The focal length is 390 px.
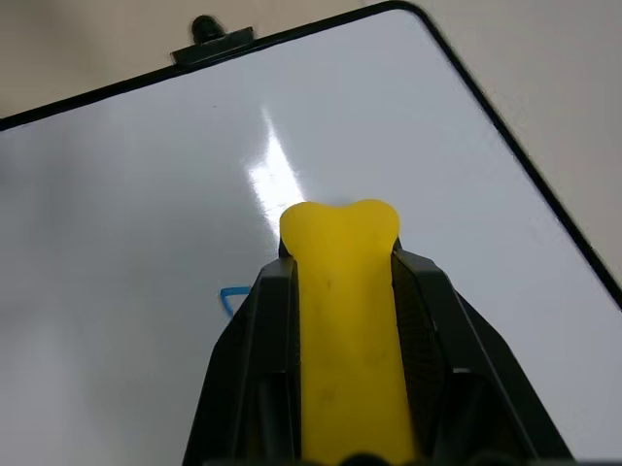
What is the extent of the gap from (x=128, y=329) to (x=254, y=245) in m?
0.044

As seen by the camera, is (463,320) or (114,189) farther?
(114,189)

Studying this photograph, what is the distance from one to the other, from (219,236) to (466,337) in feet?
0.262

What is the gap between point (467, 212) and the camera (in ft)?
0.413

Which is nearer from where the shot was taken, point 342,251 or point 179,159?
point 342,251

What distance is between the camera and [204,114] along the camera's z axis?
132 millimetres

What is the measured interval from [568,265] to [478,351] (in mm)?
82

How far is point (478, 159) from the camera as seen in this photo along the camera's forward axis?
0.438 feet

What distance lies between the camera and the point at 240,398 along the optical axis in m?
0.058

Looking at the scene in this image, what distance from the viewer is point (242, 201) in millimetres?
125

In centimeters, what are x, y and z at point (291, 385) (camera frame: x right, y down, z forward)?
(-0.2, 2.5, 6.2)

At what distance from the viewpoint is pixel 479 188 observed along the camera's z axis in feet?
0.424

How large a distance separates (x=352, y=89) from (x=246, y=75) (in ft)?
0.127

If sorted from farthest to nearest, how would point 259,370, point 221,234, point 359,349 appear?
1. point 221,234
2. point 359,349
3. point 259,370

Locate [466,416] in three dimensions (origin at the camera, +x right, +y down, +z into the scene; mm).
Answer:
(27, 31, 64)

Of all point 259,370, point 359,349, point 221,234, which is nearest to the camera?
point 259,370

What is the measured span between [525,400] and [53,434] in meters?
0.114

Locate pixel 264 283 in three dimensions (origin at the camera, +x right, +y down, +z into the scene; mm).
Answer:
(-9, 11, 80)

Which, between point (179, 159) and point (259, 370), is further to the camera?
point (179, 159)

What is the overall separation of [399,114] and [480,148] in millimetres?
31

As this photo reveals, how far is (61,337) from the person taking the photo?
11.0cm

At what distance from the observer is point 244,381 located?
0.060 m

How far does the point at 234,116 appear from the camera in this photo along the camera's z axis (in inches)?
5.24
